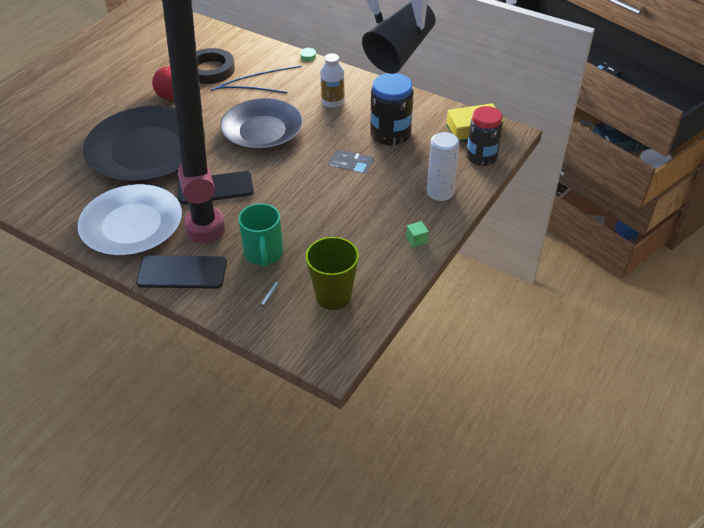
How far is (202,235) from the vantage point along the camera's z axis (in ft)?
4.821

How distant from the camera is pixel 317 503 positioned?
6.043ft

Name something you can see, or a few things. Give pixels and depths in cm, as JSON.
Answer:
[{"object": "cup", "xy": [398, 36], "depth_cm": 128.7}]

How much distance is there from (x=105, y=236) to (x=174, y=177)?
0.664 ft

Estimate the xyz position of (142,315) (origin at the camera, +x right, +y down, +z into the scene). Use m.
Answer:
(-0.587, 0.145, 2.234)

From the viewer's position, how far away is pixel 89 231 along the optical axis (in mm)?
1497

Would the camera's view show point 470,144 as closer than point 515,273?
Yes

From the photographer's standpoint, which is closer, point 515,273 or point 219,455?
point 219,455

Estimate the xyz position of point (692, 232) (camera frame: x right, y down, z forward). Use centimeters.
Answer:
(104.2, -9.5, 243.6)

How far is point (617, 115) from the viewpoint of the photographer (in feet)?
6.656

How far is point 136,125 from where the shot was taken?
1.731 metres

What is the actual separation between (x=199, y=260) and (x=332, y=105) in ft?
1.751

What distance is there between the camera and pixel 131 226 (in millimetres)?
1517

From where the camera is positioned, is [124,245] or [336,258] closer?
[336,258]

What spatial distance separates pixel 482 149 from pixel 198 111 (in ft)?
1.951

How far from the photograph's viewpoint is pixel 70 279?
91.74 inches

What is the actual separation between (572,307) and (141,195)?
126.3cm

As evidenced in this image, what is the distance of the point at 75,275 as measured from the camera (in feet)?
7.684
